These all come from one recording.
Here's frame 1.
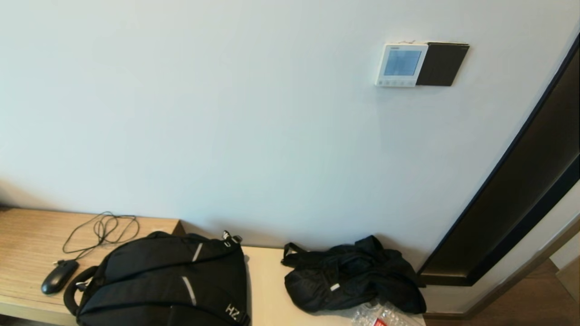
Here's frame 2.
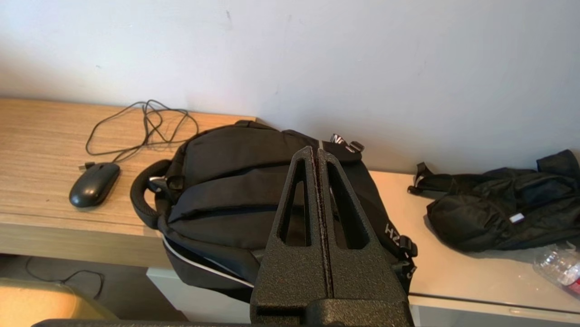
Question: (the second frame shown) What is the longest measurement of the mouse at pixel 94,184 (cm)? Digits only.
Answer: 10.8

